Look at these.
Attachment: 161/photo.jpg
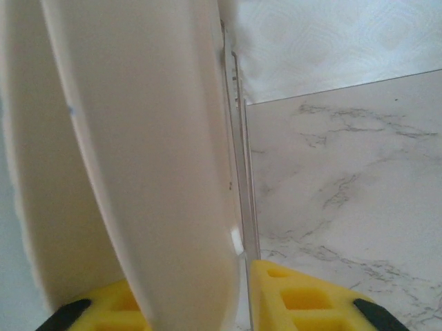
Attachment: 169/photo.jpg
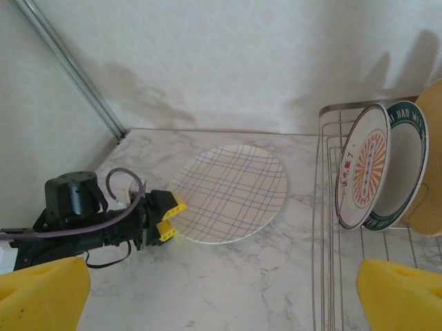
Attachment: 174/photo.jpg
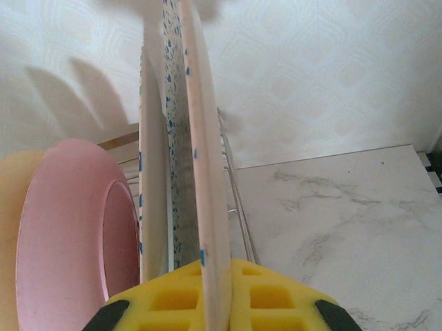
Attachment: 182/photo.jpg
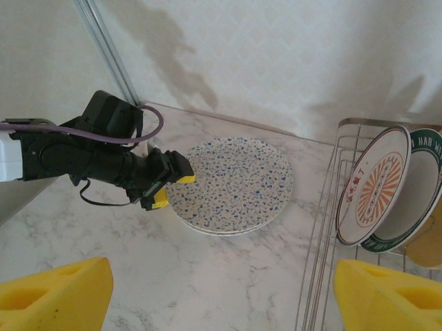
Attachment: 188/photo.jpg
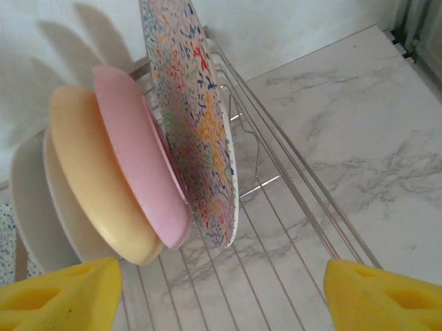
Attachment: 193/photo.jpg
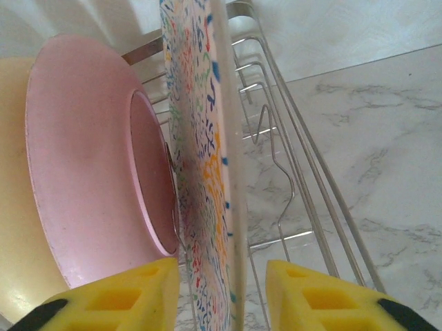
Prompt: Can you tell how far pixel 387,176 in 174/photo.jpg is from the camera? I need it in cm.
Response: 31.8

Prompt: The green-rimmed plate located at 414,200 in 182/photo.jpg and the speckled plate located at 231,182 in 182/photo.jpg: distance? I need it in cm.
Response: 30.7

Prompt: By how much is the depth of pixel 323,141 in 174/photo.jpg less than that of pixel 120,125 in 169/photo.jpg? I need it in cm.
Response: 55.2

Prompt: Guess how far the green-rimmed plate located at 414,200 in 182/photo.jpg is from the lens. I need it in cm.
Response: 31.4

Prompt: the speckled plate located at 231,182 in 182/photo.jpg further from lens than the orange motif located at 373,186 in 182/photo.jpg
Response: Yes

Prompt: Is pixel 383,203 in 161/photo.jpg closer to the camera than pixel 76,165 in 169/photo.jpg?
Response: Yes

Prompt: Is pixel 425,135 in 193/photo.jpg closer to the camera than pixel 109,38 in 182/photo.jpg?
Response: Yes

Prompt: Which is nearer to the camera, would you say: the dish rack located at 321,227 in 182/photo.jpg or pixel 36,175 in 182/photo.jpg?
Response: pixel 36,175 in 182/photo.jpg

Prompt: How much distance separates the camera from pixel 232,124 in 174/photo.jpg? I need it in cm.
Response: 31.1

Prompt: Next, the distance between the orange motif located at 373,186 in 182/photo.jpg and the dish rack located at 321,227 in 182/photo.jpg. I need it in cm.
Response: 11.2

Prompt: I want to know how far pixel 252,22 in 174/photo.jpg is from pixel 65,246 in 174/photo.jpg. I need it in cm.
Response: 20.8

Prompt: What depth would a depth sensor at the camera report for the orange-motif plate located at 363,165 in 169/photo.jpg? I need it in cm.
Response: 39.5

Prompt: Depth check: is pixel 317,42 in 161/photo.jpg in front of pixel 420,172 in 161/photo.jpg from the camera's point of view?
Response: No

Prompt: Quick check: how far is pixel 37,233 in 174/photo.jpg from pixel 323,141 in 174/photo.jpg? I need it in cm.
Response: 30.1

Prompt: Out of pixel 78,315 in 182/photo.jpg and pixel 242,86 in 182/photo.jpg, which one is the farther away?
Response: pixel 242,86 in 182/photo.jpg

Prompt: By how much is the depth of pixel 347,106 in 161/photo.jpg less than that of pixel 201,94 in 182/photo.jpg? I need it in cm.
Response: 42.2

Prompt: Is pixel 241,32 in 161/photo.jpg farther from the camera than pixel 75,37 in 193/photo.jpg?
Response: Yes

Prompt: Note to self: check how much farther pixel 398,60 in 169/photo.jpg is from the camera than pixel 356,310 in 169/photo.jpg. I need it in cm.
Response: 6.2

